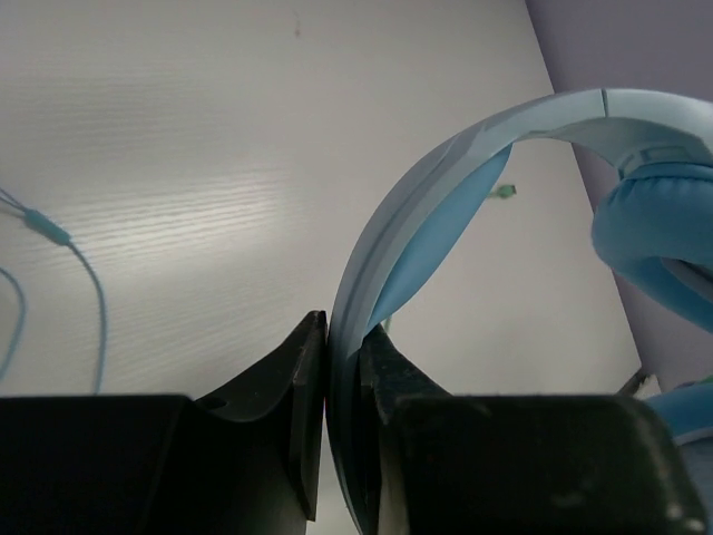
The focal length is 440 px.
| big padded ear cup (x, y) | (657, 234) |
| the point at (279, 130) to the point at (302, 26) straight line | 0.115 m. |
| light-blue headband (x, y) | (446, 167) |
